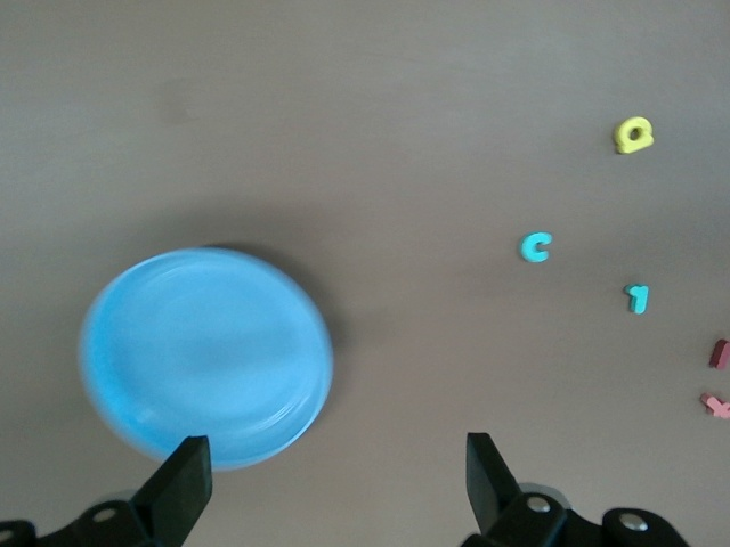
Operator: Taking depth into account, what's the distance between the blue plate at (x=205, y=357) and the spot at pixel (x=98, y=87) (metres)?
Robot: 0.229
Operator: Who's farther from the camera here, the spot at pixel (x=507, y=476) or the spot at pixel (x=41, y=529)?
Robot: spot at pixel (x=41, y=529)
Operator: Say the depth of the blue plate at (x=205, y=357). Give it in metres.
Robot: 0.388
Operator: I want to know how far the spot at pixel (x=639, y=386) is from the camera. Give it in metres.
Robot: 0.428
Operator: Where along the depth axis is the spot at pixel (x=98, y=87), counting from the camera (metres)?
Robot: 0.328
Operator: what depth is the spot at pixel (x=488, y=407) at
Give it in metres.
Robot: 0.426
